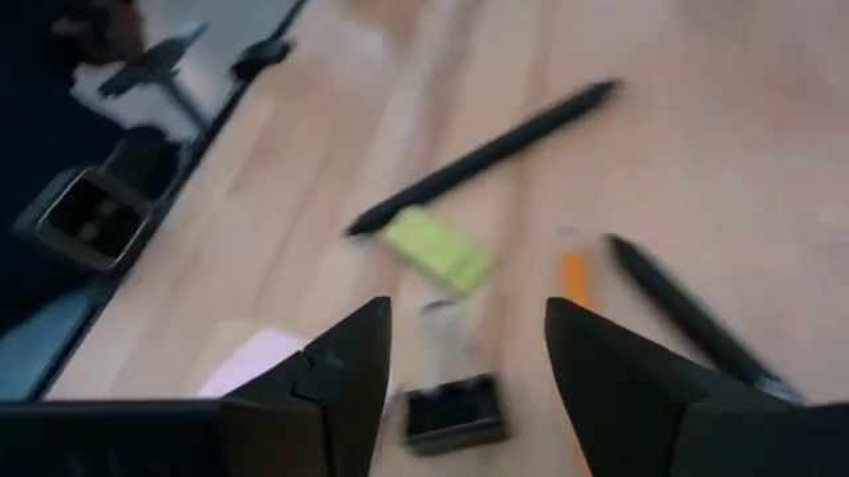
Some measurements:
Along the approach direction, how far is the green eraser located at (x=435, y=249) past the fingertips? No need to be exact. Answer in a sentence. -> For the fingertips to be even with the green eraser located at (x=435, y=249), the arm must advance 7 cm.
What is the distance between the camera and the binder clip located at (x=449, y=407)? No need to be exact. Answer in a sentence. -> The binder clip located at (x=449, y=407) is at a depth of 14 cm.
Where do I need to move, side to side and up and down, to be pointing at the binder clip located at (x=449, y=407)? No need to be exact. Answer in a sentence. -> The gripper is lined up with the binder clip located at (x=449, y=407) once it moves 0 cm left and 4 cm down.
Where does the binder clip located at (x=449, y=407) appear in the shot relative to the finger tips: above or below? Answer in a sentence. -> The binder clip located at (x=449, y=407) appears below the finger tips in the shot.
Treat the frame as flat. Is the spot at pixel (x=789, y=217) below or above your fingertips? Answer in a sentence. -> In the frame, the spot at pixel (x=789, y=217) is above the fingertips.
